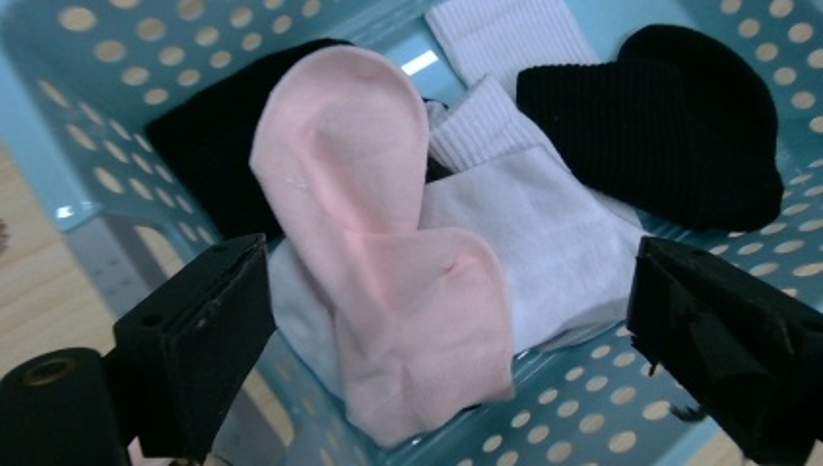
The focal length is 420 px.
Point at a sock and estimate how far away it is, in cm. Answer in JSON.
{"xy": [410, 282], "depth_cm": 16.6}
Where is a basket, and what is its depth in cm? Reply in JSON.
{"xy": [107, 61], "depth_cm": 14.2}
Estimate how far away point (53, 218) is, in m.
0.104
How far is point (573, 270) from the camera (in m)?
0.176
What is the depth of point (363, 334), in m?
0.159
